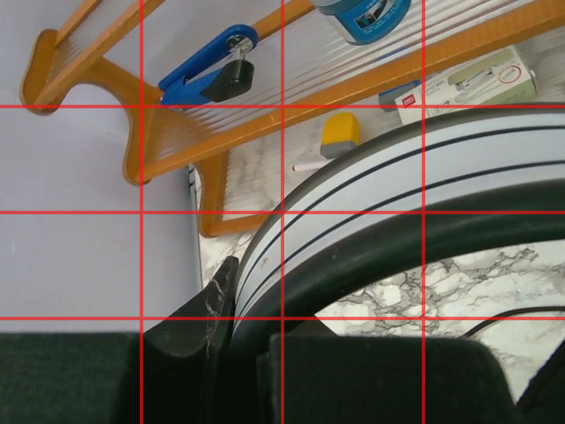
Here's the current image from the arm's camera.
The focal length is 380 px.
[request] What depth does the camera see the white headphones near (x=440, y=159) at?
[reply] 7.1 cm
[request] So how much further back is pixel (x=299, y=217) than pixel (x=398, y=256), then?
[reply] 2.3 cm
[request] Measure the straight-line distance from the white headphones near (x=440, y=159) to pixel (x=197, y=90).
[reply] 39.9 cm
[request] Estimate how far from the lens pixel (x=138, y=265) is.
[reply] 59.0 cm
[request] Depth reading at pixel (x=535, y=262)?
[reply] 33.0 cm
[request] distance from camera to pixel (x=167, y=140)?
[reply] 50.1 cm
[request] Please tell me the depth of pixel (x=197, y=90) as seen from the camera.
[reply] 42.8 cm
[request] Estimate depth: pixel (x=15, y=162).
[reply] 50.8 cm
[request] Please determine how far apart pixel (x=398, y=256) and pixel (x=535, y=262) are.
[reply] 33.5 cm
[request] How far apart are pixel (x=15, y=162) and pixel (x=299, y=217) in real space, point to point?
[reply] 56.6 cm
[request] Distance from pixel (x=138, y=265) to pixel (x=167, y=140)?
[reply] 21.3 cm
